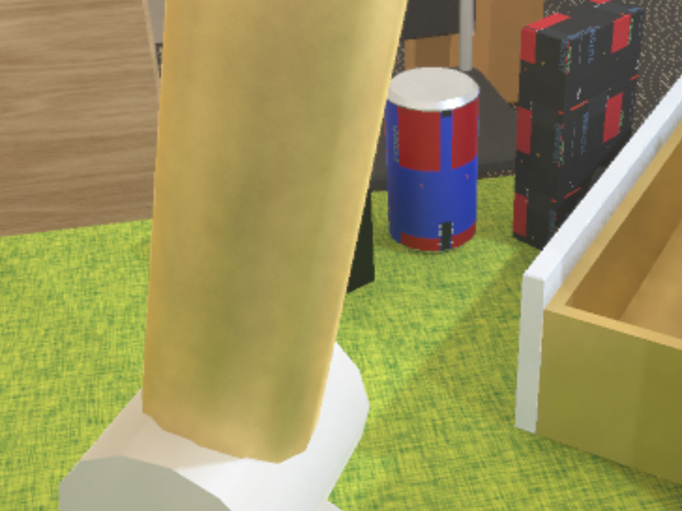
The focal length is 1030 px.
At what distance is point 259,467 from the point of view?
1.278ft

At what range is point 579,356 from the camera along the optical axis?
0.533 metres

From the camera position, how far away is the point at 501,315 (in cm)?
68.9

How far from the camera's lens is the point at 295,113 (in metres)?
0.295

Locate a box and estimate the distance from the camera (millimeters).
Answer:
[572, 109], 685 millimeters

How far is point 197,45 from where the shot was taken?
291mm

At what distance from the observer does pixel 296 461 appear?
1.326ft

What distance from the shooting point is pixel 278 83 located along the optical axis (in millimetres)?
289

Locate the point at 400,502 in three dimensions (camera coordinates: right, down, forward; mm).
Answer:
(32, 133, 556)

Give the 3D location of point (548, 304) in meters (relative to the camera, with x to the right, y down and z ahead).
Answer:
(0.108, 0.025, 0.533)

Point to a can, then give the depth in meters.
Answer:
(431, 160), 0.708 meters

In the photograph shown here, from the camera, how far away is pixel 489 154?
1.839 meters
